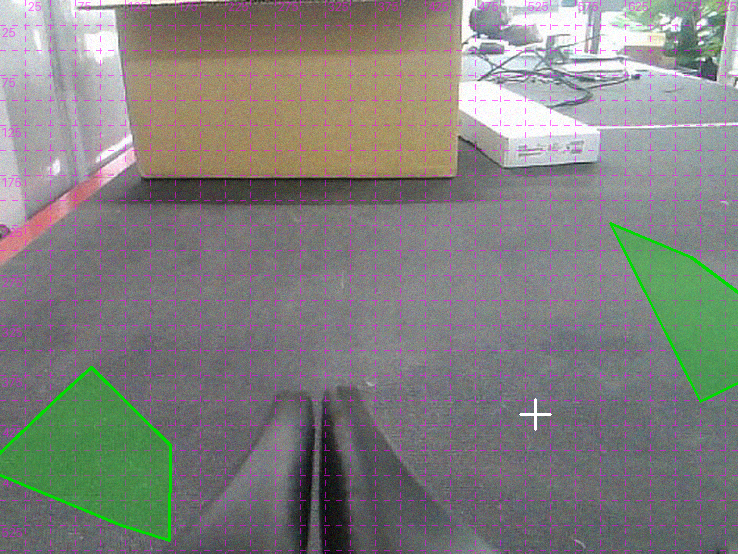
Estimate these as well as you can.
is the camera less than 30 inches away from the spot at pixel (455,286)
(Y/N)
Y

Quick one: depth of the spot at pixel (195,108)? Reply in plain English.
Close to 37.6 inches.

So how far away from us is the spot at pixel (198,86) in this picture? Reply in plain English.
It's roughly 37.1 inches from the lens.

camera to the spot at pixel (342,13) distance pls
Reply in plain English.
35.5 inches or so.

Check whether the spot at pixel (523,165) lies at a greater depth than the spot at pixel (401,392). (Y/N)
Y

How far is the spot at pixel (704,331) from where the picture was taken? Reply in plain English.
I'd estimate 21.9 inches.

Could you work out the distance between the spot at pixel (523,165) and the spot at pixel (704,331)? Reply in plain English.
~21.0 inches

